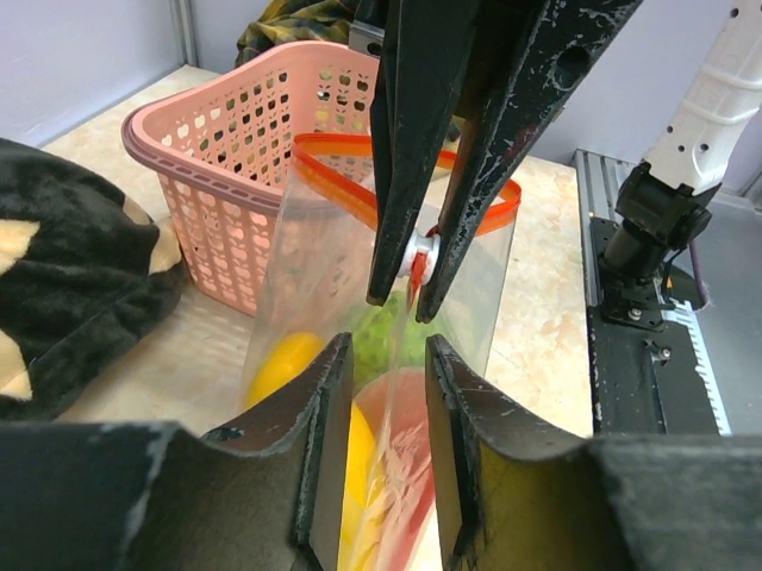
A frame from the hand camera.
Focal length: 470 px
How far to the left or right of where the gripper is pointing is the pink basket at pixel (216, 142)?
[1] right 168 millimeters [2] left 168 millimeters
2
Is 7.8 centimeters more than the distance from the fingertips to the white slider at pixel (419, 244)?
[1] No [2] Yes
2
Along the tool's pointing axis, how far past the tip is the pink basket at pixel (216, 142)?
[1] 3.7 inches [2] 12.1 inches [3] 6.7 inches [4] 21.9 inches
2
